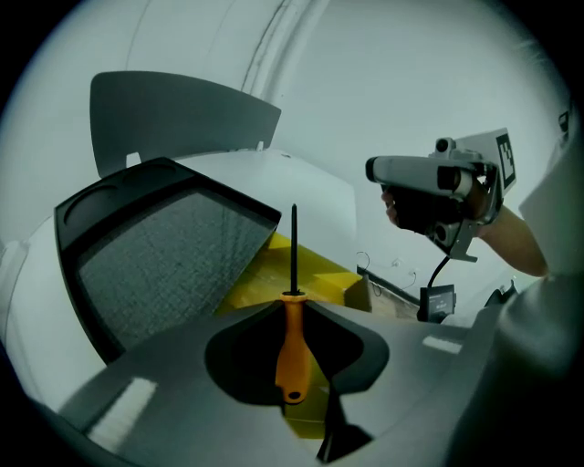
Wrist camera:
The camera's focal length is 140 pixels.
The yellow container at column 319, row 278 — depth?
A. 16.3 inches
B. 32.7 inches
C. 8.1 inches
D. 65.5 inches
Answer: C. 8.1 inches
Point column 197, row 158 — depth?
A. 5.4 inches
B. 15.1 inches
C. 9.0 inches
Answer: B. 15.1 inches
Point column 357, row 303 — depth?
A. 6.5 inches
B. 12.7 inches
Answer: A. 6.5 inches
The orange handle at column 290, row 351 — depth?
A. 6.8 inches
B. 3.8 inches
Answer: B. 3.8 inches
